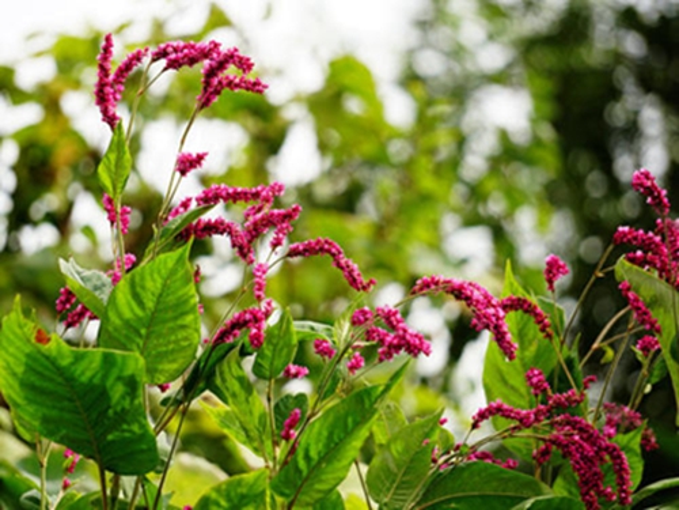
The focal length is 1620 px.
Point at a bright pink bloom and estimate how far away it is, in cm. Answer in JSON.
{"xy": [477, 306], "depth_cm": 104.1}
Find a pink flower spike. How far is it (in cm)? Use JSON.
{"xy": [106, 85], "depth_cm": 109.4}
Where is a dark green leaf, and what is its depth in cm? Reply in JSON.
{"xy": [155, 316], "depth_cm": 102.0}
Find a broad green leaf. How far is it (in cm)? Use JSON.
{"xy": [516, 369], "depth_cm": 124.3}
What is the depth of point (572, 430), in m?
1.07
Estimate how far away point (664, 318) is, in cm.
112.6
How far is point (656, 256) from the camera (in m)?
1.14
